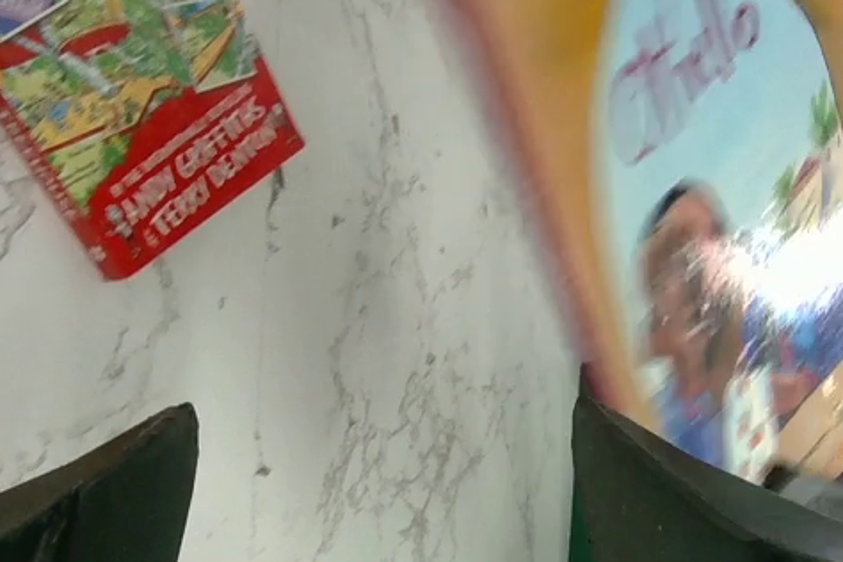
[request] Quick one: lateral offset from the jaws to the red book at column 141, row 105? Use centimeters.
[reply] Maybe 10.2 centimeters left.
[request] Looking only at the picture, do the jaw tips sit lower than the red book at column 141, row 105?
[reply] Yes.
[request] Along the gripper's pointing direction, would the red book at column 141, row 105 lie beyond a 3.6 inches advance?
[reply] Yes
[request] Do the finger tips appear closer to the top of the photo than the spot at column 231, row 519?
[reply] Yes.
